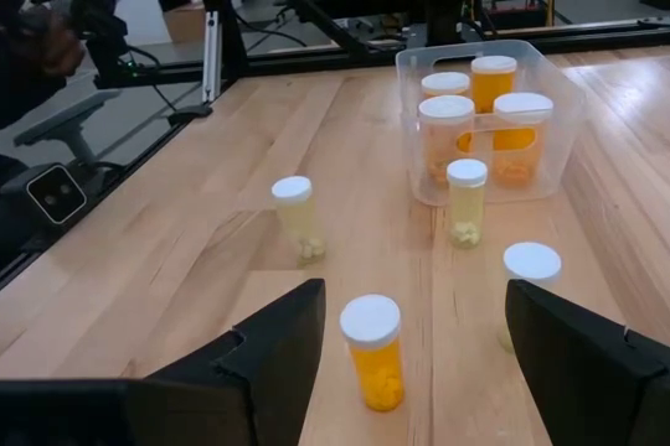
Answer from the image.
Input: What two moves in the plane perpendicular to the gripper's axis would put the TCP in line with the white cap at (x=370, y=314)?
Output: left by 0.6 inches, down by 1.5 inches
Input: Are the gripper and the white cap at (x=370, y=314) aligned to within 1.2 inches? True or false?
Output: false
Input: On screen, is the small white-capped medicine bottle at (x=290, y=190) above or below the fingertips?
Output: above
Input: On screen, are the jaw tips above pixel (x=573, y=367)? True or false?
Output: true
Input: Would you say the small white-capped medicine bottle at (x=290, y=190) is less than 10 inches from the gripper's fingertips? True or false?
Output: true
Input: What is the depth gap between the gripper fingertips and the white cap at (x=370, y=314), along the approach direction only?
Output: roughly 1.8 inches
